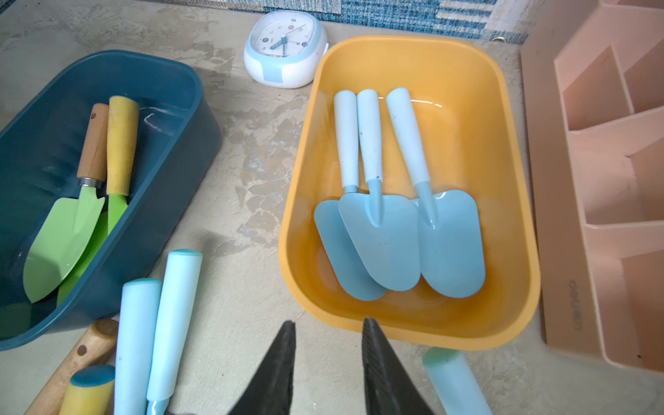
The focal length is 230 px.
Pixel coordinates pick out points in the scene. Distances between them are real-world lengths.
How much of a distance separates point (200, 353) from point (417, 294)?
189 mm

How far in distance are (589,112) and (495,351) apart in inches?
8.68

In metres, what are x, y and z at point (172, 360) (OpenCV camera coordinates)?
(-0.122, 0.112, 0.182)

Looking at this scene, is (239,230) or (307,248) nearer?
(307,248)

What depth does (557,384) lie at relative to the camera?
0.576 ft

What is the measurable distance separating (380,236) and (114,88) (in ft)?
1.132

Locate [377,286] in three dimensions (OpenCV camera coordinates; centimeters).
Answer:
(3.8, 5.9, 18.3)

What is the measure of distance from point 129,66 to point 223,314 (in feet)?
0.872

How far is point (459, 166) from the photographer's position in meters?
0.241

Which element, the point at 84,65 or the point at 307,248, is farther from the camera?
the point at 84,65

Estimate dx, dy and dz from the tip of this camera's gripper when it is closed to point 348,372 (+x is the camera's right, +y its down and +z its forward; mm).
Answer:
(16, 73, 90)

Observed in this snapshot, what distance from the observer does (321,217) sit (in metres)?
0.212

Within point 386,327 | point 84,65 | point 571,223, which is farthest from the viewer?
point 84,65

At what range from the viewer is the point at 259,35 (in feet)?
0.983

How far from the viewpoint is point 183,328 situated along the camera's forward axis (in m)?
0.189

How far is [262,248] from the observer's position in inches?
8.95

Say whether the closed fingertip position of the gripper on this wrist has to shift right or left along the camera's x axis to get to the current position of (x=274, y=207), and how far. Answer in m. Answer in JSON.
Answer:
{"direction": "left", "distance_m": 0.057}

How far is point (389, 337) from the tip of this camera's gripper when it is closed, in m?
0.060

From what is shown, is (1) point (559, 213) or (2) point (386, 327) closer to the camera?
(2) point (386, 327)

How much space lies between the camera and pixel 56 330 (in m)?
0.164

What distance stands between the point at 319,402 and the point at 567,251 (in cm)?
21.8

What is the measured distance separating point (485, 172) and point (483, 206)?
0.029 m

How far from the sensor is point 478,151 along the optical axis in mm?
220

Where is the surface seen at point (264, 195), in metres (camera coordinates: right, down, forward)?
(-0.068, -0.010, 0.248)

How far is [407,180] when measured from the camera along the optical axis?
0.791 ft

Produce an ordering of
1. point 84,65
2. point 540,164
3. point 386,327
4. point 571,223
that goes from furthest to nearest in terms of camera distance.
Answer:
point 84,65 > point 540,164 > point 571,223 > point 386,327

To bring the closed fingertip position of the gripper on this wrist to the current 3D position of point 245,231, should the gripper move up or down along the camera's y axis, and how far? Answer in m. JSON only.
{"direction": "up", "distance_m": 0.026}
